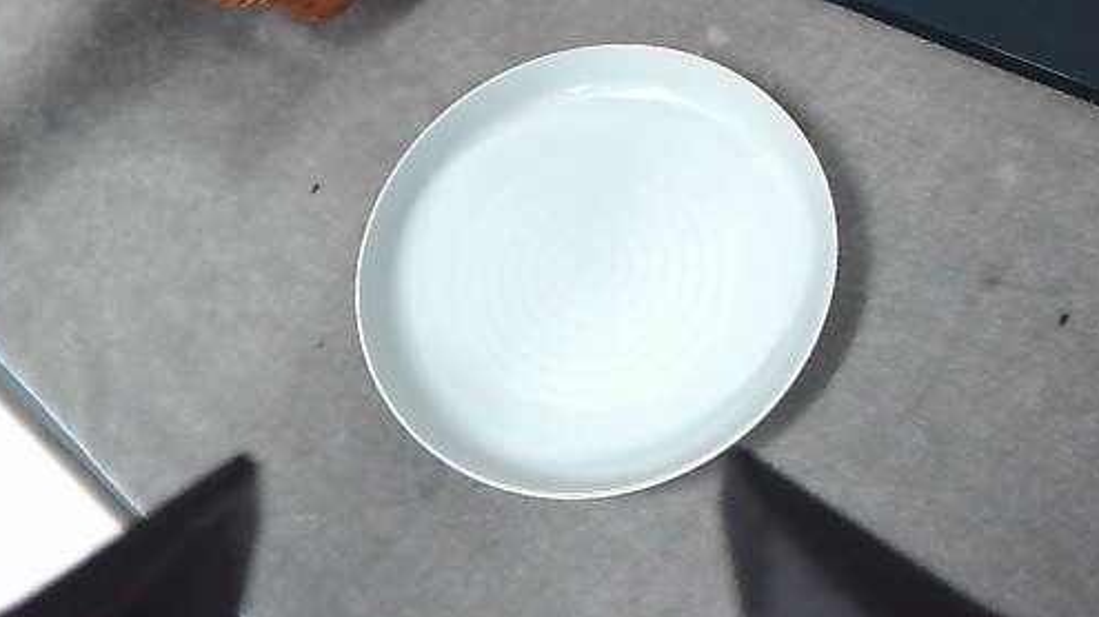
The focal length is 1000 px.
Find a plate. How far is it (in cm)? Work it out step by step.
Position in the image: (593, 278)
Edge pixels: (422, 444), (767, 99)
Size in the image = sqrt((767 - 422)^2 + (444 - 99)^2) = 488 px
True size ≈ 18.4 cm
Depth = focal length * true size / size in the image = 1000 * 18.4 / 488 = 37.7 cm
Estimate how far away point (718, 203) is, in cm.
38.2
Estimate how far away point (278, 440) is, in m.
0.410
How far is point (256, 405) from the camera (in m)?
0.421
